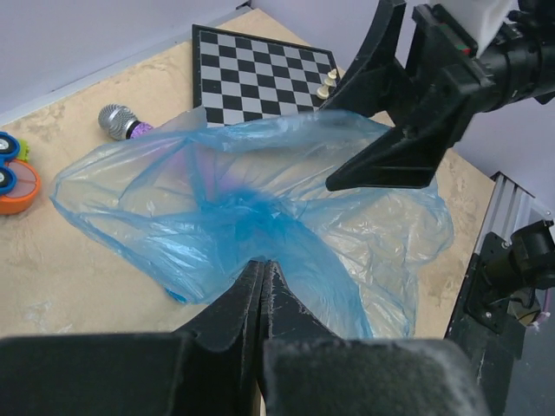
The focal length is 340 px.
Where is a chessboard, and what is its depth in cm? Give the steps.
Location: (249, 78)
Edges: (193, 73), (319, 98)
Span in pixels = sqrt((319 - 193)^2 + (98 - 73)^2) = 128 px
Actual span: about 24.9 cm
Depth = focal length * actual span / span in pixels = 340 * 24.9 / 128 = 66.1 cm
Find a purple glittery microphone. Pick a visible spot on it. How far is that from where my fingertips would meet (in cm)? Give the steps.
Where the fingertips would meet: pixel (264, 266), depth: about 14.8 cm
Purple glittery microphone: pixel (118, 120), depth: about 48.7 cm
Ahead = object depth - fingertip depth = 48.7 - 14.8 = 33.9 cm
Right of the fingertips: about -23.1 cm
Down from the fingertips: about -15.5 cm
Total distance = sqrt(ahead^2 + right^2 + down^2) = sqrt(33.9^2 + (-23.1)^2 + (-15.5)^2) = 43.9 cm
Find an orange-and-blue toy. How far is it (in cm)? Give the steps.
Location: (20, 181)
Edges: (20, 142), (20, 211)
Span in pixels = 211 - 142 = 69 px
Actual span: about 8.7 cm
Depth = focal length * actual span / span in pixels = 340 * 8.7 / 69 = 42.9 cm
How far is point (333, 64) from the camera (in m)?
0.761
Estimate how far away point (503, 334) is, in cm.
55.0
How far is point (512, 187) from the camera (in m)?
0.764
